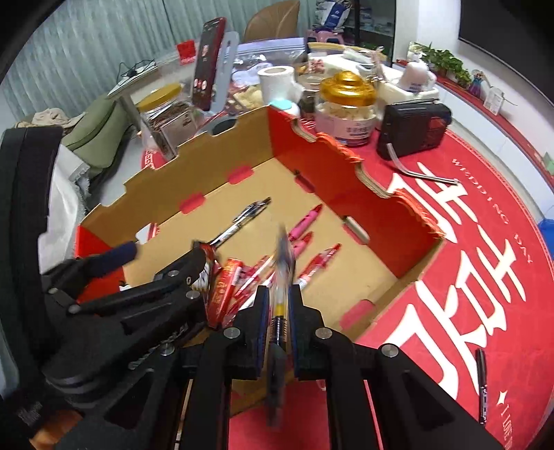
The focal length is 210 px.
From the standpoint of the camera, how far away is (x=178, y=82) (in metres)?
0.37

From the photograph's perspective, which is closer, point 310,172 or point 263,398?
point 263,398

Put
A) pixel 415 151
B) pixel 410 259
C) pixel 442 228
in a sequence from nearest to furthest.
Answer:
1. pixel 410 259
2. pixel 442 228
3. pixel 415 151

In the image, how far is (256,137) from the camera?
0.26 meters

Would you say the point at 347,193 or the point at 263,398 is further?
the point at 347,193

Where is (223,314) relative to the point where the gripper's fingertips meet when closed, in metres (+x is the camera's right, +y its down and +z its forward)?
(-0.054, 0.038, 0.061)

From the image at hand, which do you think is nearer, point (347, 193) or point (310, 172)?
point (347, 193)

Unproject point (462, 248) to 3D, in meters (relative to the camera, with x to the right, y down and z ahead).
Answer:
(0.237, 0.015, 0.201)

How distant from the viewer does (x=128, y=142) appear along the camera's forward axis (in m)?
1.33

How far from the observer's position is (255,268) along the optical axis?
0.698 ft

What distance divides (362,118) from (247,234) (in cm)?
23.4

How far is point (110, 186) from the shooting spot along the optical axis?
106.5 cm

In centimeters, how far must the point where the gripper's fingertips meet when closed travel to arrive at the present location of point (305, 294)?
7.8

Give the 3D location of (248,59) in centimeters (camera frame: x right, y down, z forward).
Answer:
(-6.3, -36.7, 32.6)

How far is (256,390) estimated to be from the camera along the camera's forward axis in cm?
15.8

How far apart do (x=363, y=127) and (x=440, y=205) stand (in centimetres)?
16.1

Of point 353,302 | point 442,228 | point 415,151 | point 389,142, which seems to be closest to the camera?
point 353,302

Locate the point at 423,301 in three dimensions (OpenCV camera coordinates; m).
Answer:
(0.153, 0.068, 0.181)

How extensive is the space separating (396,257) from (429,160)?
0.23m

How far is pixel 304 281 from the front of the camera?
19.7 centimetres

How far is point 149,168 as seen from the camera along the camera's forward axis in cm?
20.3

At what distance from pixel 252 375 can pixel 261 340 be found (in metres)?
0.01

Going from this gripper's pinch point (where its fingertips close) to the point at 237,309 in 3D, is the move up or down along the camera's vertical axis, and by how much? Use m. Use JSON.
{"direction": "down", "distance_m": 0.033}

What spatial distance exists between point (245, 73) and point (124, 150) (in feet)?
5.08

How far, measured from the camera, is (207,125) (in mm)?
388

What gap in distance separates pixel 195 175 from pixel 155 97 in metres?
0.27

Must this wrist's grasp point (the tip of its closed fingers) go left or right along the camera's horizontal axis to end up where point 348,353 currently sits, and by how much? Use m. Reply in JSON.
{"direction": "right", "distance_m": 0.023}
